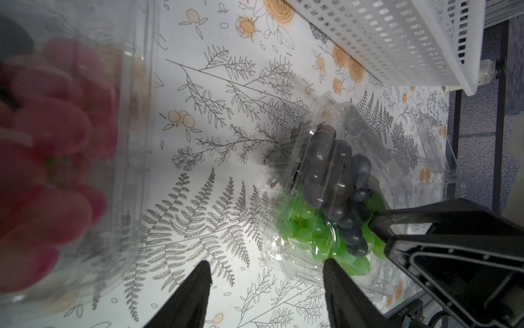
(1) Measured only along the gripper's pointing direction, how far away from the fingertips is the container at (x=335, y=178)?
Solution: 62 mm
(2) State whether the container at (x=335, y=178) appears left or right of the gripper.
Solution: Right
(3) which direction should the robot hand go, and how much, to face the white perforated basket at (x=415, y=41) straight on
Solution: Right 149 mm / up 106 mm
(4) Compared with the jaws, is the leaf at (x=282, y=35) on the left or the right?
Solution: Right
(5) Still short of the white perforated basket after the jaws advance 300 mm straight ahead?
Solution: No
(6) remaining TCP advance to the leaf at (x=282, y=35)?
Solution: 168 mm
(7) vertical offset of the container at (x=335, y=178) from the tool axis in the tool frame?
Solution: Up 13 mm
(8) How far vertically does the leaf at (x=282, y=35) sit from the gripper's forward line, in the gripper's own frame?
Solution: Up 112 mm
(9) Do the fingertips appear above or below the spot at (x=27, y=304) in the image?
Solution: Above
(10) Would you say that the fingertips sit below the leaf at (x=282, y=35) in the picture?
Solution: Yes
